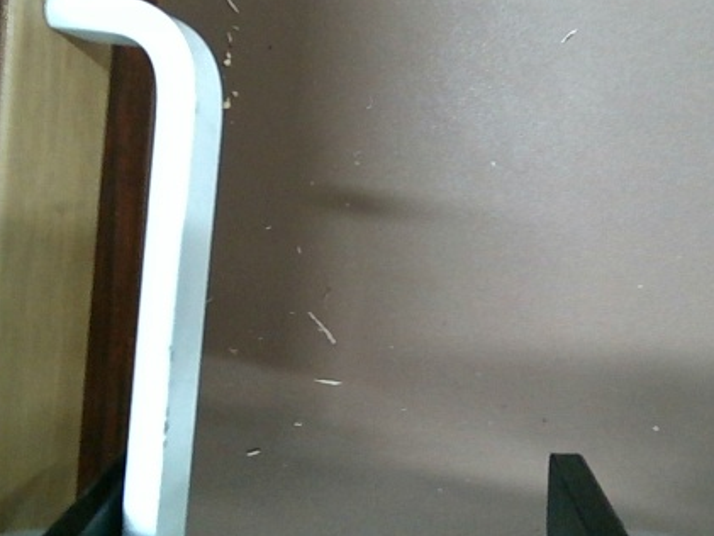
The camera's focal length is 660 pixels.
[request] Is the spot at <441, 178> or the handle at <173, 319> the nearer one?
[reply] the handle at <173, 319>
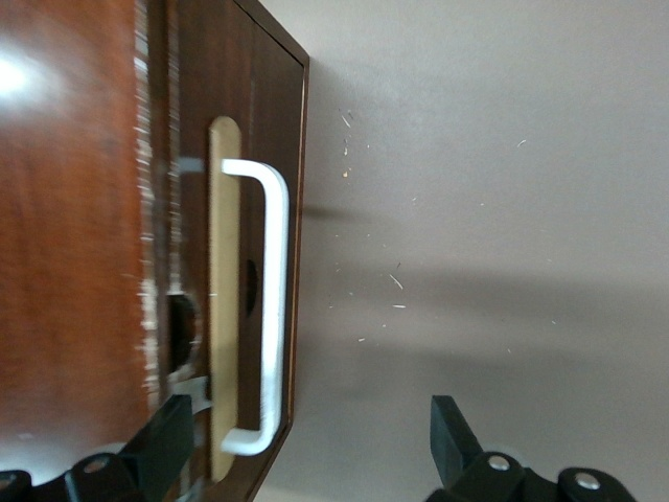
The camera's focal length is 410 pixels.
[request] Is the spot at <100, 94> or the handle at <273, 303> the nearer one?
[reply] the spot at <100, 94>
